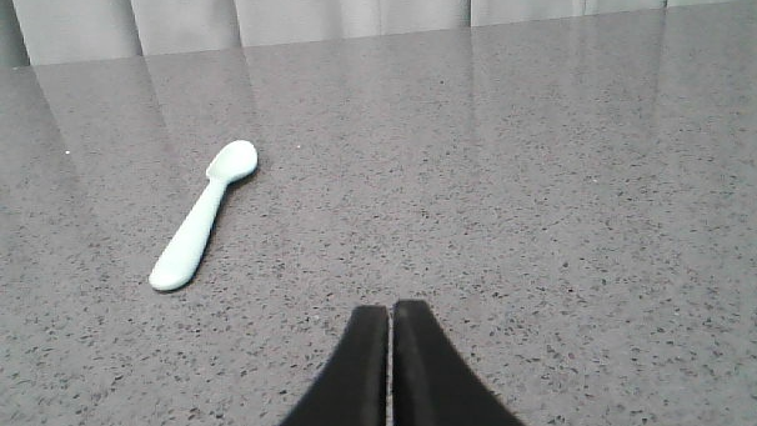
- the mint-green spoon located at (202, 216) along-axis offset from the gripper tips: 22.9 centimetres
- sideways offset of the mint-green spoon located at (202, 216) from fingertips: left 10.1 centimetres
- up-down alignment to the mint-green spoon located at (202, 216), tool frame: down 7.5 centimetres
